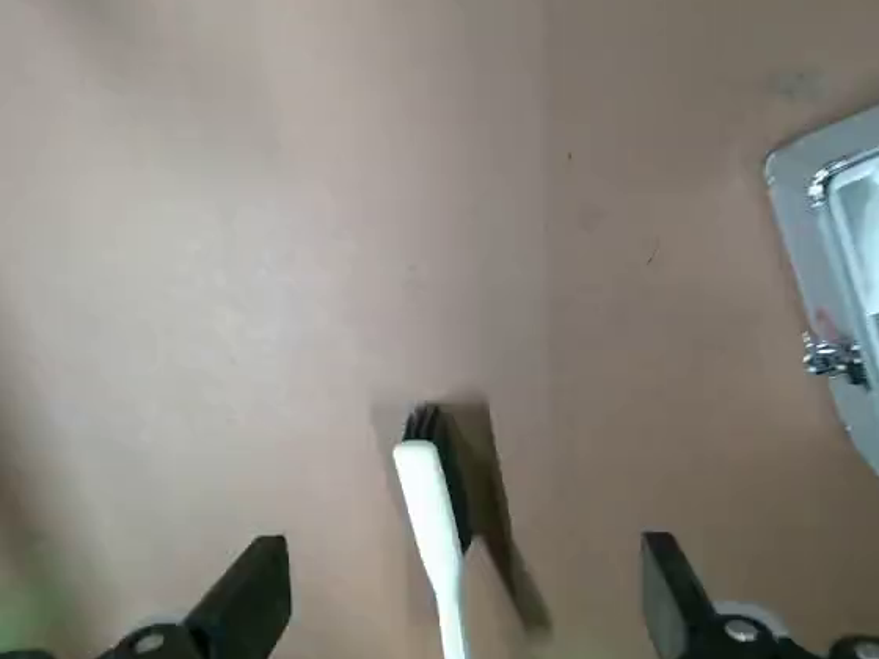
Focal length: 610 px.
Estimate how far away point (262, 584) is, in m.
0.127
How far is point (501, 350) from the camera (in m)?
0.516
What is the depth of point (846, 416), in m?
0.469
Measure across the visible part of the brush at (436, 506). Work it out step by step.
True size: about 22.7 cm
Edges: (414, 410), (469, 650)
Size in pixels = sqrt((469 - 414)^2 + (650 - 410)^2) = 246 px
